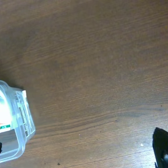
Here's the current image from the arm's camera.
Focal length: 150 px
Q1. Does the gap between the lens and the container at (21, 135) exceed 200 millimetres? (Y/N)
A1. Y

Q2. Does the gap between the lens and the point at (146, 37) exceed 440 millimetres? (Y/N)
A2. N

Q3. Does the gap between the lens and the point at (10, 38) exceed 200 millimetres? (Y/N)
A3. Y

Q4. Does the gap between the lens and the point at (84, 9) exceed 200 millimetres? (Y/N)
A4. Y

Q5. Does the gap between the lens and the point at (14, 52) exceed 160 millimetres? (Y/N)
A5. Y

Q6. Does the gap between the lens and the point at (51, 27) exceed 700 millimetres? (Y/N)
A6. N

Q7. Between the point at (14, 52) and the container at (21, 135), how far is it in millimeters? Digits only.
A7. 199

